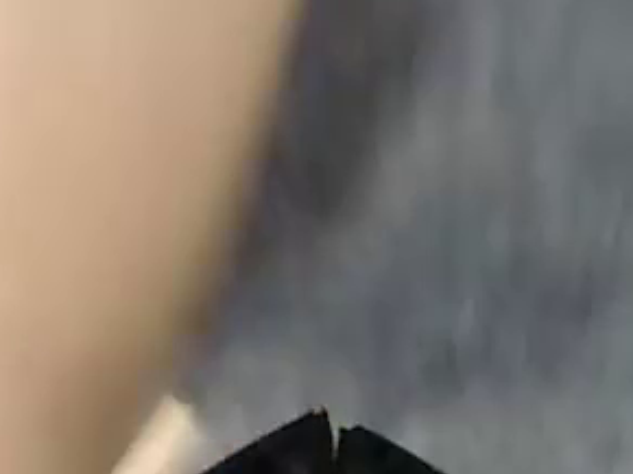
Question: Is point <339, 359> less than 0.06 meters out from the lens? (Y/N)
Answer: N

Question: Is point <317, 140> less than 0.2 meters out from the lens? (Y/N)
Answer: Y

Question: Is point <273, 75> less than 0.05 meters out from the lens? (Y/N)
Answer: N

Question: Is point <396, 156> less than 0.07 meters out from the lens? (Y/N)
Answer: N

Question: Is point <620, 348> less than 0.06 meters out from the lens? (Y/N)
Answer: N

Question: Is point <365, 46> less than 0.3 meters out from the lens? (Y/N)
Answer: Y

